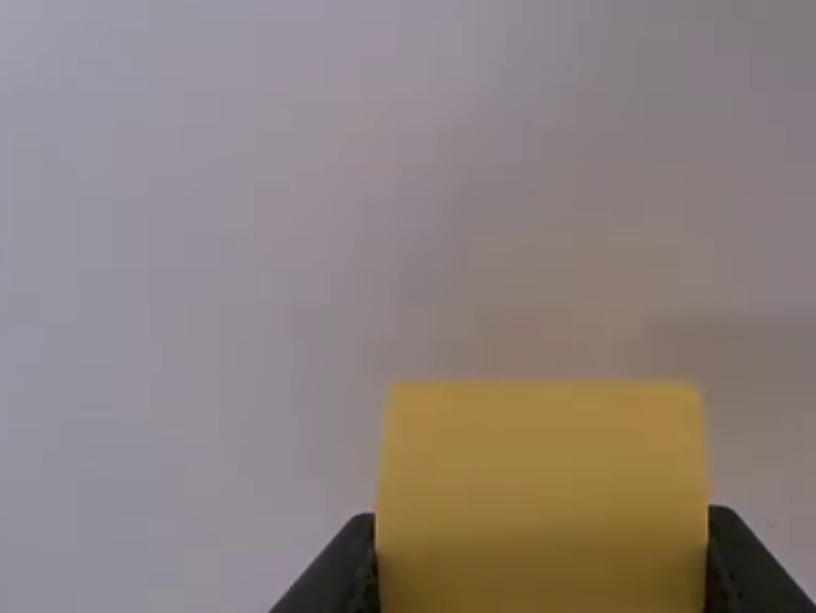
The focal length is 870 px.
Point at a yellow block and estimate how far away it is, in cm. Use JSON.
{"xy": [545, 507], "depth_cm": 8.2}
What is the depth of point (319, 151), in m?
0.110
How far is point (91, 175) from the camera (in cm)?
11.5
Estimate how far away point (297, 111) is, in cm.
10.8
